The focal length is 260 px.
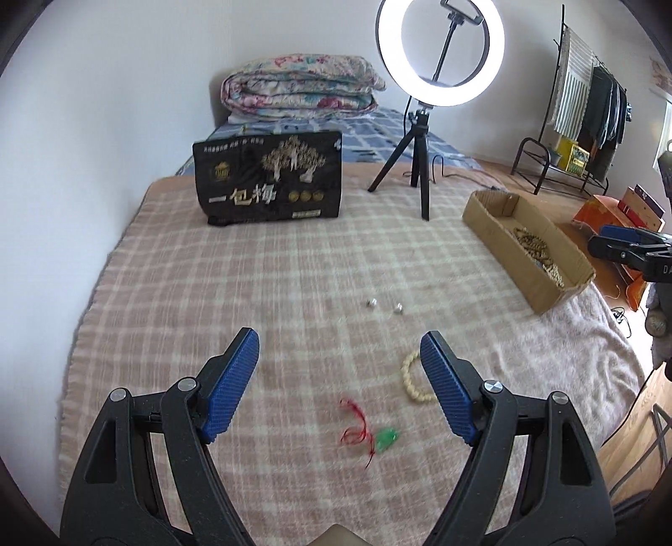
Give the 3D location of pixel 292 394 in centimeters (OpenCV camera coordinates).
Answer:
(-4.4, 12.7, 23.0)

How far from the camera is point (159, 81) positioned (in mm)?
427

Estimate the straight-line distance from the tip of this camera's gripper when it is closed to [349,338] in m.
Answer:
0.157

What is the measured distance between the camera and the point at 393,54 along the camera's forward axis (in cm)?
27.4

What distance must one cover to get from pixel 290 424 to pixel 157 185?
1.920ft

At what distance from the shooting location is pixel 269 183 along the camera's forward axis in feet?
1.285

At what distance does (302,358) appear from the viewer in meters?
0.259

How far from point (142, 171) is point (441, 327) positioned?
66.5 centimetres

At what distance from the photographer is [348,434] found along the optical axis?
20.5 cm

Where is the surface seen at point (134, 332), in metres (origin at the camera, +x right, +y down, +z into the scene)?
(-0.258, 0.085, 0.249)

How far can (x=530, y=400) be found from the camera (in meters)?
0.061

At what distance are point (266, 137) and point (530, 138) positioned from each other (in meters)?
2.057

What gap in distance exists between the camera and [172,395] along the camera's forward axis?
6.3cm

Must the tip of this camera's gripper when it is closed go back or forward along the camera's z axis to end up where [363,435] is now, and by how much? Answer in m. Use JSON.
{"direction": "forward", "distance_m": 0.074}

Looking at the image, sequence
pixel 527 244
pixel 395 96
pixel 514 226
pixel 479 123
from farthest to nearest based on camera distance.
pixel 479 123
pixel 395 96
pixel 514 226
pixel 527 244

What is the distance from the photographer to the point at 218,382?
2.85 inches

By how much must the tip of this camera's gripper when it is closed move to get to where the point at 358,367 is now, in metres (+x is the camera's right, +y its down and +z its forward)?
(0.022, 0.072, 0.124)

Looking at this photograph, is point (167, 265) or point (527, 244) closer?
point (167, 265)

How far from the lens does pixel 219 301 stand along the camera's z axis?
0.986ft

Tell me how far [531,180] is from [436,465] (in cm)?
231.3

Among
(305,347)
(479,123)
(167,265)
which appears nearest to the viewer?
(305,347)

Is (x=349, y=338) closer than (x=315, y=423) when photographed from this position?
No

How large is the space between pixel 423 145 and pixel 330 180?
0.627 feet

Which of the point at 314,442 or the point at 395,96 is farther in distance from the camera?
the point at 395,96

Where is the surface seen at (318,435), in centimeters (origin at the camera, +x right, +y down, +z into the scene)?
(-1.6, 15.8, 20.3)

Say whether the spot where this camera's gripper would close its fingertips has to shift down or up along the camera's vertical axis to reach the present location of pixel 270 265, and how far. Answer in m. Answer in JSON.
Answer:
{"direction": "up", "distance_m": 0.035}

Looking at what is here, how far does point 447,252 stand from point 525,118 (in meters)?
2.255
